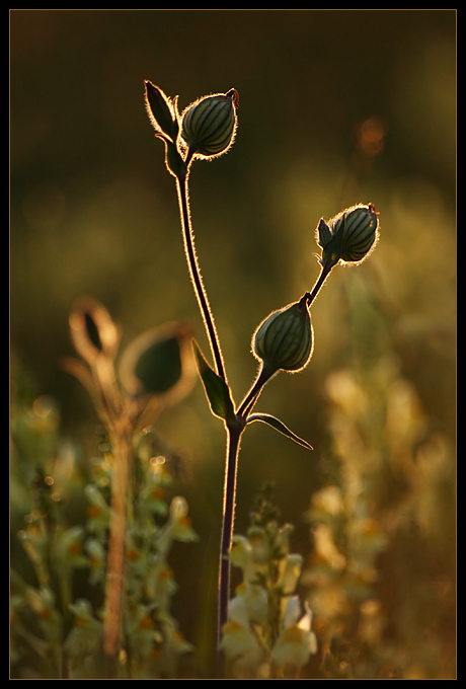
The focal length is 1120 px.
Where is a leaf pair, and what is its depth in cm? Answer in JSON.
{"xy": [227, 404], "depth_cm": 27.4}
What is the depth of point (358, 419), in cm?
40.0
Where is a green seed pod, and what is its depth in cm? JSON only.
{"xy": [285, 338], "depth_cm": 26.9}
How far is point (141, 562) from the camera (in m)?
0.302
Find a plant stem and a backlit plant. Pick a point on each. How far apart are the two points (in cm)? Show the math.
Plant stem: at (227, 524), depth ≈ 27.5 cm
Backlit plant: at (283, 324), depth ≈ 26.9 cm
Gap in the image plane ≈ 5.1 cm
Depth gap = 27.5 − 26.9 = 0.6 cm
Distance = √(gap in the image plane² + depth gap²) = √(5.1² + 0.6²) = 5.1 cm
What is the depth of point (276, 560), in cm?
29.5
